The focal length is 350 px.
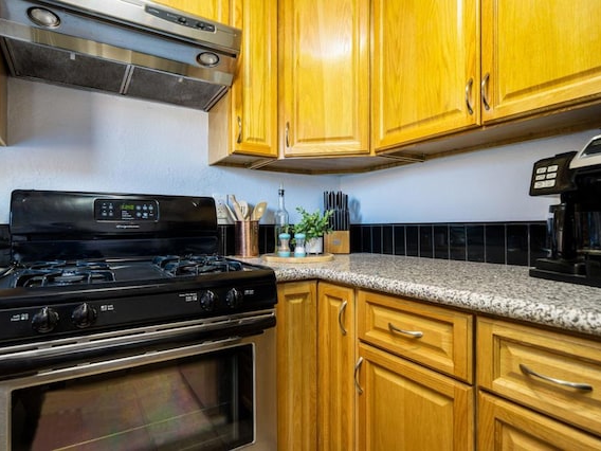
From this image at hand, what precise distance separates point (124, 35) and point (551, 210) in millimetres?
1466

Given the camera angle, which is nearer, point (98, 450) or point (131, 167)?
point (98, 450)

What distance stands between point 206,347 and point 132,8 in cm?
109

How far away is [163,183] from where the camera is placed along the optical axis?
5.40ft

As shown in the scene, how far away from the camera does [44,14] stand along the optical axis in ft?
3.36

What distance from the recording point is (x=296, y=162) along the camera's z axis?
1.83 metres

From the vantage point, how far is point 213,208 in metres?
1.64

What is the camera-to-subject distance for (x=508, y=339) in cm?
79

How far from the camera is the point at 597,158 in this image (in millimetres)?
869

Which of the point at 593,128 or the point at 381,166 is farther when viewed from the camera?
the point at 381,166

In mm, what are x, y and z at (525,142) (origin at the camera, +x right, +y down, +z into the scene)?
(839, -311, 1343)

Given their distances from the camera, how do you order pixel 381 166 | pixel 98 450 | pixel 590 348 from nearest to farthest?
pixel 590 348 < pixel 98 450 < pixel 381 166

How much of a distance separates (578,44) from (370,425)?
1.24m

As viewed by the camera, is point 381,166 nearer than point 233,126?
No

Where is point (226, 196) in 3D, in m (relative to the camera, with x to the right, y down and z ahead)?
(-0.39, -0.15, 1.80)

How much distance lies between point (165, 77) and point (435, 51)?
1049mm

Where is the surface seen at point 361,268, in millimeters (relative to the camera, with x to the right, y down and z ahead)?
(226, 161, 1320)

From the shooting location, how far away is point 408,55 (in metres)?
1.38

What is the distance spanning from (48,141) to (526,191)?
1.92m

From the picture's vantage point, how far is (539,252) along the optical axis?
131 centimetres

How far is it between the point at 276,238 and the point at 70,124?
3.56ft

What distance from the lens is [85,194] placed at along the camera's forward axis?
1.39 m

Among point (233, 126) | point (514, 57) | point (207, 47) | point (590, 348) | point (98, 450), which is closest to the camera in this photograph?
point (590, 348)
